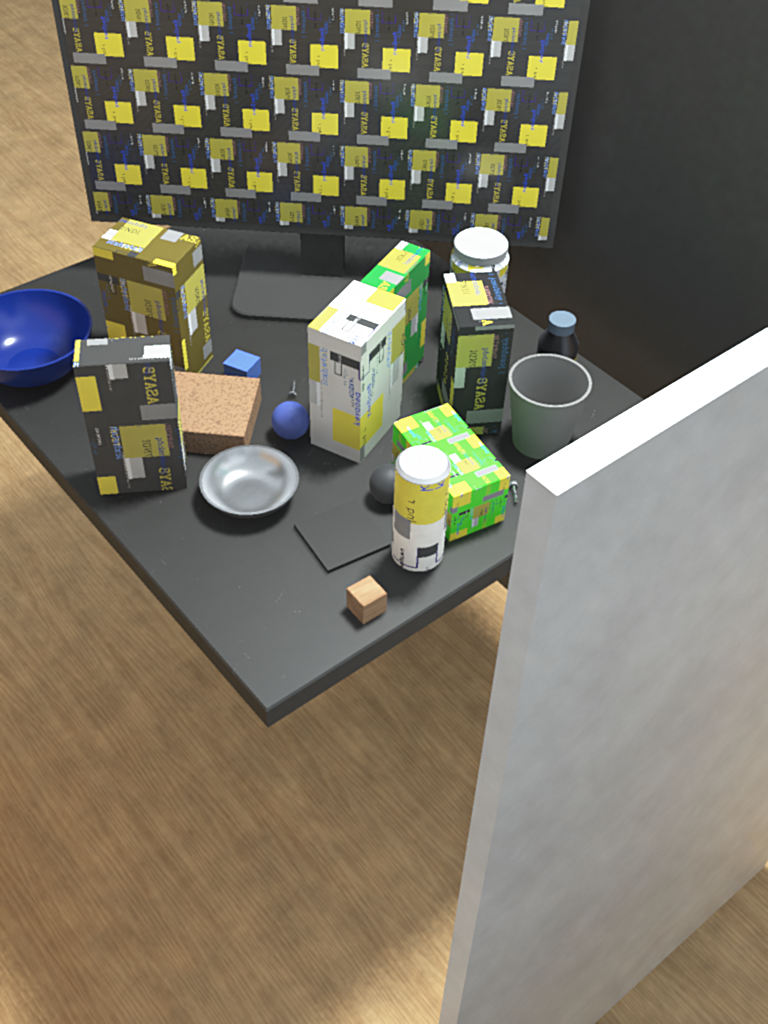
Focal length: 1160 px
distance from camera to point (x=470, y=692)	1.83 m
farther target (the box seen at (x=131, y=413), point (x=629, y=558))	The box seen at (x=131, y=413)
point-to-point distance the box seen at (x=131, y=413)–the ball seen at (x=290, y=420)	0.19 m
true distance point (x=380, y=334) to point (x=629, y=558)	0.63 m
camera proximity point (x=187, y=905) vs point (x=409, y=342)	Point (x=409, y=342)
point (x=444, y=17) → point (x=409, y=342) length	0.35 m
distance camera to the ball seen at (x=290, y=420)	1.29 m
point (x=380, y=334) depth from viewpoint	1.20 m
